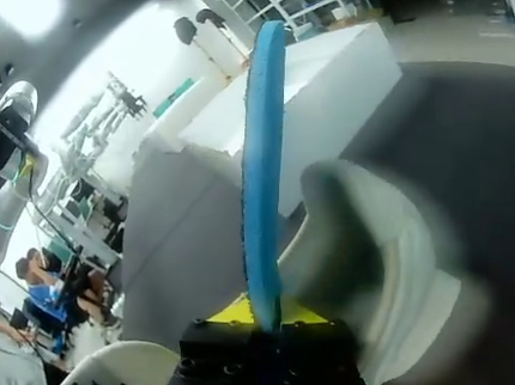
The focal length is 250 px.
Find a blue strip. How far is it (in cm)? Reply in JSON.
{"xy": [264, 117], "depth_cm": 7.5}
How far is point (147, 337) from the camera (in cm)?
31.8
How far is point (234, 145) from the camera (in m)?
0.252
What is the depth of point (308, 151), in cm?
27.5
